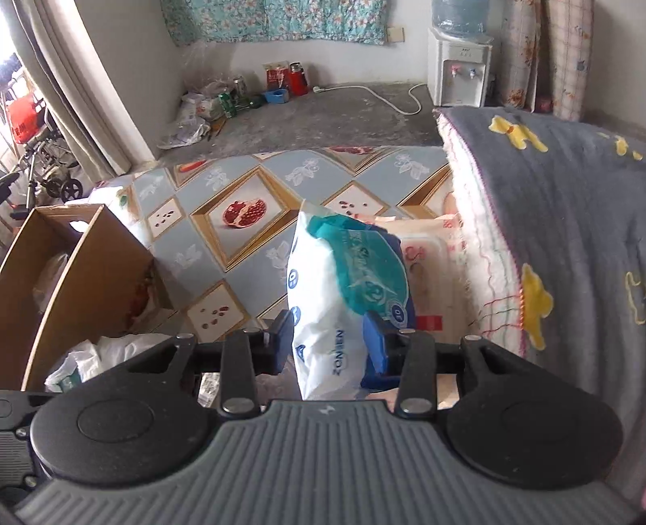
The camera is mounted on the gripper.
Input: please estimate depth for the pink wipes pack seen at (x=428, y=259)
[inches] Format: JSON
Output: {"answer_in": 10.0}
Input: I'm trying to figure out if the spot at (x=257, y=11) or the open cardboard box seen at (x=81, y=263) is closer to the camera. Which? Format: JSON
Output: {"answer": "open cardboard box seen at (x=81, y=263)"}
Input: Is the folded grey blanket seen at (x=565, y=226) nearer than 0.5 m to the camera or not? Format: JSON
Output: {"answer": true}
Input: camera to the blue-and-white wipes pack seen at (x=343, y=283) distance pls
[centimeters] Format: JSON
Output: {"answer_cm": 14.6}
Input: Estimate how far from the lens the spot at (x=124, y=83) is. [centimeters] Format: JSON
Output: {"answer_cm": 110.2}
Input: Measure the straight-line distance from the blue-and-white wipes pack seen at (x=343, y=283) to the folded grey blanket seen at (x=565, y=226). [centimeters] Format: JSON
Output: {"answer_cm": 25.5}
